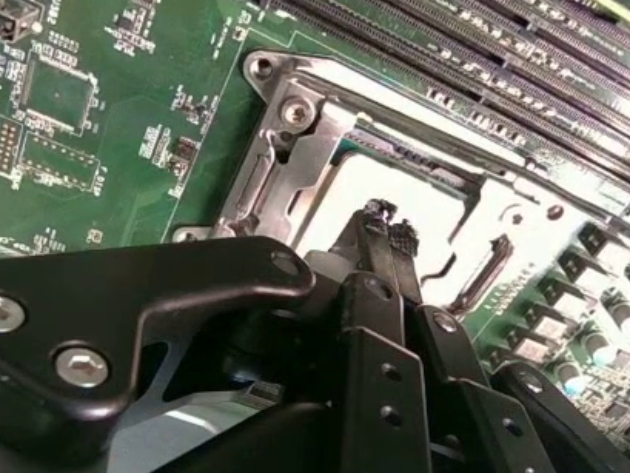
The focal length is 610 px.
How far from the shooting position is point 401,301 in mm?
120

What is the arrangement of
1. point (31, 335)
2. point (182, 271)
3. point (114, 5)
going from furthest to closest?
point (114, 5) > point (182, 271) > point (31, 335)

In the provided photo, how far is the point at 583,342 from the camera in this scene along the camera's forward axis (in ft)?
0.67

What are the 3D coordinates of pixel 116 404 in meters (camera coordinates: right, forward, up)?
(-0.023, 0.070, -0.019)

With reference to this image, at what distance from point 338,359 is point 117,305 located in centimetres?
3.5

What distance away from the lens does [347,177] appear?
16.7 centimetres

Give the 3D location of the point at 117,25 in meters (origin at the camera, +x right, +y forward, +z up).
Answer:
(-0.048, 0.154, 0.052)

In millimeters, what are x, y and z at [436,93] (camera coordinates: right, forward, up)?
(32, 161, 37)

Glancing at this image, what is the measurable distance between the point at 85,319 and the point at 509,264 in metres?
0.14

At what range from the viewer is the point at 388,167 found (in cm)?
16.6

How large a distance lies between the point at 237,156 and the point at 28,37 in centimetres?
5.9

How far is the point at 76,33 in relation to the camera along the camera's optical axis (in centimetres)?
15.5

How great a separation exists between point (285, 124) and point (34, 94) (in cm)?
6.6

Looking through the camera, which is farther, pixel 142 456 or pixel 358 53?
pixel 142 456

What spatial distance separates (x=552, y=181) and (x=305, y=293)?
98mm

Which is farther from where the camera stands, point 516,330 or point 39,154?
point 516,330

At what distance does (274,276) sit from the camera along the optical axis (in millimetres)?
110

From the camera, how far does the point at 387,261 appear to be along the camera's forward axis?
132 millimetres

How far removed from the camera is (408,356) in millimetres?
99

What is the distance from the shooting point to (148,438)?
0.19 m

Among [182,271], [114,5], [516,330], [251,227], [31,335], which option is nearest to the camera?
[31,335]

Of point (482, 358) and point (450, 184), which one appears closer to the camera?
point (450, 184)

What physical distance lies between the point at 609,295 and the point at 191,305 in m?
0.15
